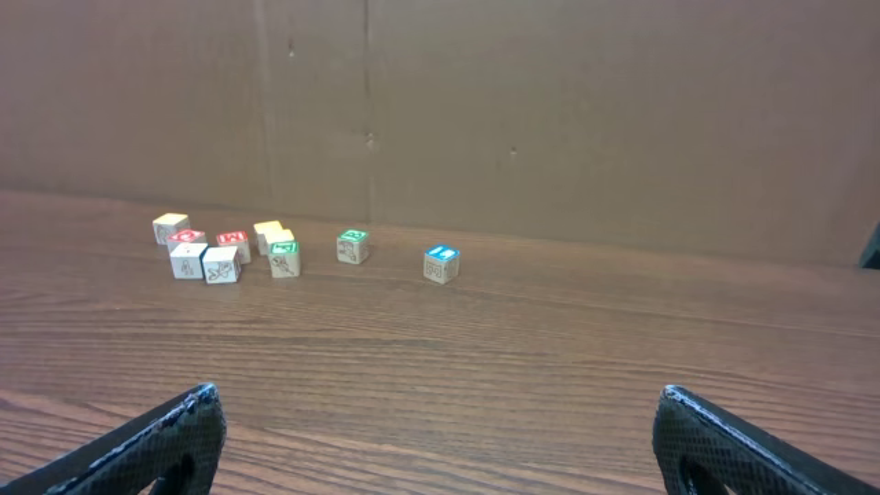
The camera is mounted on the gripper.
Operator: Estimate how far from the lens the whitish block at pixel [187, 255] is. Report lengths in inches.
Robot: 18.6
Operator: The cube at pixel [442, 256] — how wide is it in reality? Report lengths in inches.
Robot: 1.5
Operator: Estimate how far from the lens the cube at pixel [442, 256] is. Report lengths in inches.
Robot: 19.4
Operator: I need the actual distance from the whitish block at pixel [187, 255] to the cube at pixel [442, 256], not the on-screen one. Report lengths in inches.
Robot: 10.7
